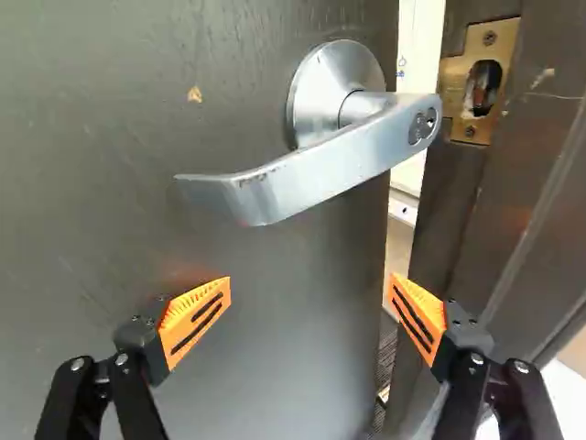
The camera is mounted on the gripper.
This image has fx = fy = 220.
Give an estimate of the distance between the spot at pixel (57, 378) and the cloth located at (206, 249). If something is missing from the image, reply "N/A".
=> N/A
which is nearer, the brass strike plate or the spot at pixel (168, 357)
If something is missing from the image, reply "N/A".
=> the spot at pixel (168, 357)
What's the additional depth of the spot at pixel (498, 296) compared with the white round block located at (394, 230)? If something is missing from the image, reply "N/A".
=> N/A
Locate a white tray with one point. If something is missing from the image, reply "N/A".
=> N/A
